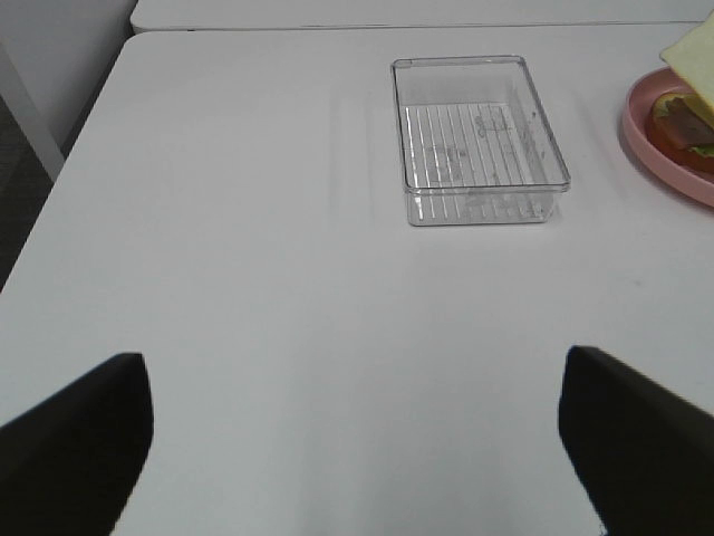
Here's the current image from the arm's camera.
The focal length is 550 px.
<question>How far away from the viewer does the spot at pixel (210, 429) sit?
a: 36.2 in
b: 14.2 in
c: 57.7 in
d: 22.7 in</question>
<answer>b</answer>
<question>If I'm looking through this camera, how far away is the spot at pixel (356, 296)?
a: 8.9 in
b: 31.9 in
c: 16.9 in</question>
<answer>c</answer>
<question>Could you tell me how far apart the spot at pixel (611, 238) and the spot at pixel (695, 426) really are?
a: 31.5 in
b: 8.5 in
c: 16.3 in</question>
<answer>c</answer>
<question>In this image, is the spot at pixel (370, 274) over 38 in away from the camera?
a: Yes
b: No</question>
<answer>b</answer>
